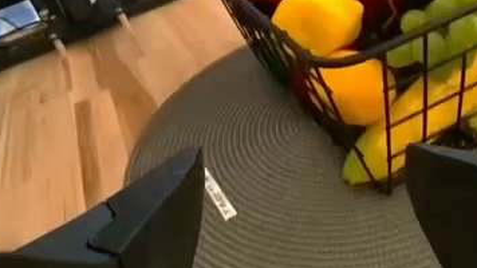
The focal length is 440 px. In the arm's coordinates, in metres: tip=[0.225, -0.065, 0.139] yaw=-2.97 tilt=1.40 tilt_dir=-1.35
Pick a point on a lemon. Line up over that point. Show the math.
Lemon: pixel (319, 20)
Spot straight below the gripper: below the picture
Error right in the picture ~ 0.013 m
Error up in the picture ~ 0.184 m
Picture right, in the arm's axes = (cos(yaw), sin(yaw)) = (cos(-2.97), sin(-2.97)) = (-0.985, -0.171)
Picture up, in the arm's axes = (-sin(yaw), cos(yaw)) = (0.171, -0.985)
Move = error right * picture right + error up * picture up = 0.013 * (-0.985, -0.171) + 0.184 * (0.171, -0.985) = (0.019, -0.183) m
Goal = tip + move = (0.225, -0.065) + (0.019, -0.183) = (0.244, -0.248) m
Length of the move = sqrt(0.019**2 + (-0.183)**2) = 0.184 m
Already lined up (within 0.02 m)? 0.184 >= 0.02, so no
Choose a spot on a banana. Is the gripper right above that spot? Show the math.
Banana: pixel (434, 119)
Spot straight below the gripper: below the picture
Error right in the picture ~ 0.071 m
Error up in the picture ~ 0.144 m
Picture right, in the arm's axes = (cos(yaw), sin(yaw)) = (cos(-2.97), sin(-2.97)) = (-0.985, -0.171)
Picture up, in the arm's axes = (-sin(yaw), cos(yaw)) = (0.171, -0.985)
Move = error right * picture right + error up * picture up = 0.071 * (-0.985, -0.171) + 0.144 * (0.171, -0.985) = (-0.045, -0.154) m
Goal = tip + move = (0.225, -0.065) + (-0.045, -0.154) = (0.180, -0.219) m
Length of the move = sqrt((-0.045)**2 + (-0.154)**2) = 0.160 m
Lined up (within 0.02 m)? 0.160 >= 0.02, so no
